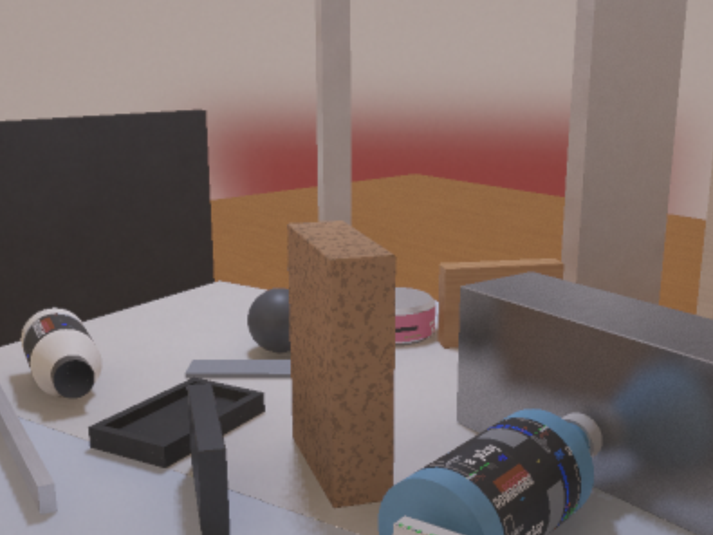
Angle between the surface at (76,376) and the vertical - 0°
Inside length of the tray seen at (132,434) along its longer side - 98 millimetres
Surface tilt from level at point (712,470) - 90°
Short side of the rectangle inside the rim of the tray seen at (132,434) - 53 millimetres
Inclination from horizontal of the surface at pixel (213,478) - 90°
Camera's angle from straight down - 76°
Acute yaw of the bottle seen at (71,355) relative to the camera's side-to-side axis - 66°
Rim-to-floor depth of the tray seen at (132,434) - 8 millimetres
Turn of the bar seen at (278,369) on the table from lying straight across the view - 1°
